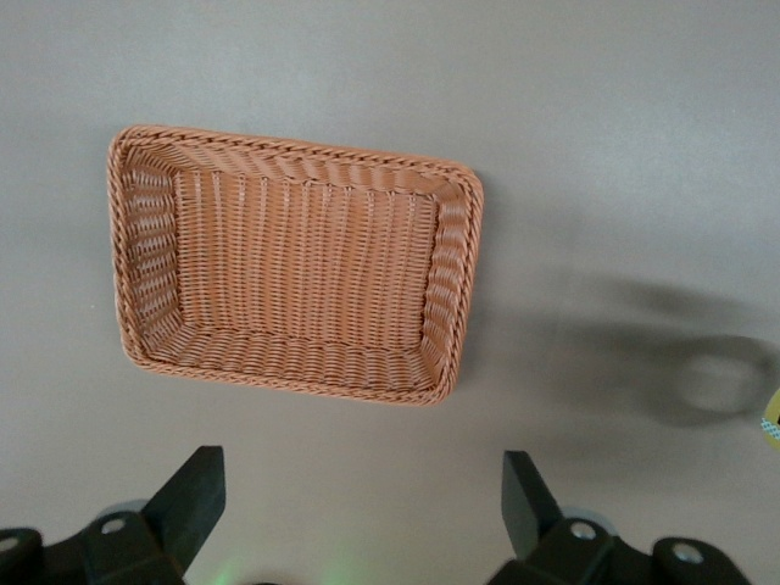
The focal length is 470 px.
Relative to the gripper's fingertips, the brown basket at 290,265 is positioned 10.2 cm left, 6.7 cm up and 35.3 cm forward.
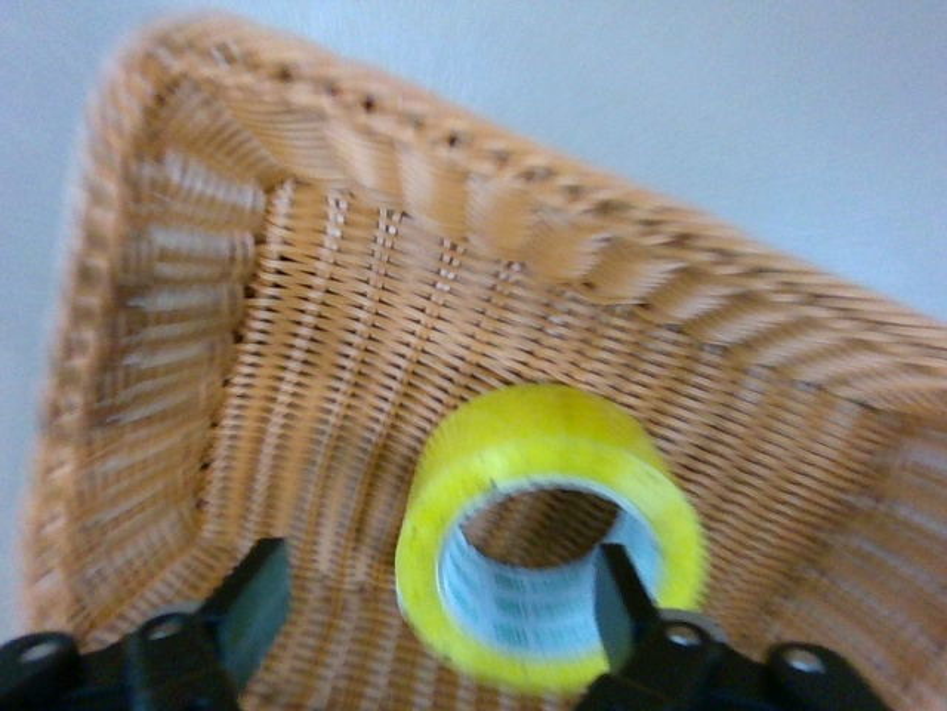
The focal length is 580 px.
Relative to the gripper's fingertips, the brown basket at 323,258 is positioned 5.0 cm left, 9.7 cm up and 6.8 cm forward.
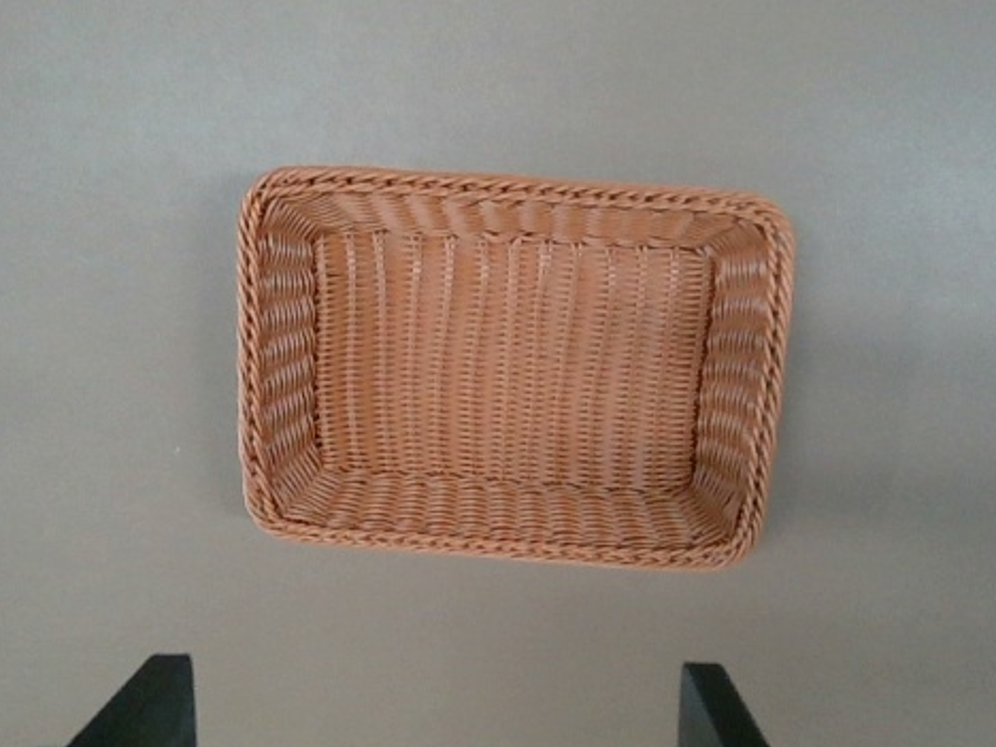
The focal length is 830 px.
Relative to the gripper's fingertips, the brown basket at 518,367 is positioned 3.0 cm right, 4.6 cm up and 42.6 cm forward.
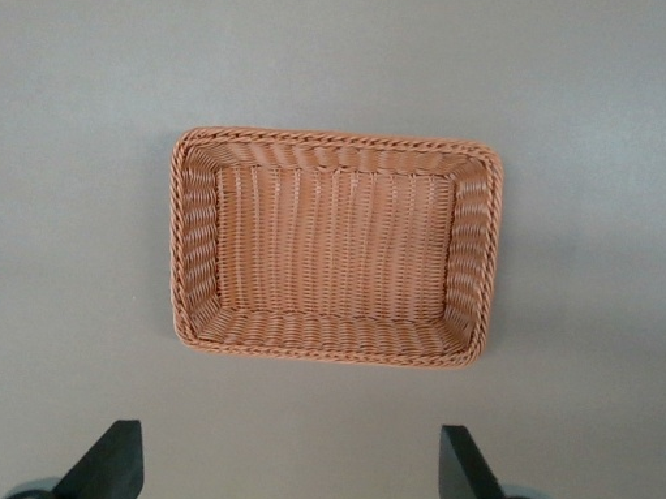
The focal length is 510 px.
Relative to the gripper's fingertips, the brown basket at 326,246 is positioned 1.3 cm right, 4.2 cm up and 43.8 cm forward.
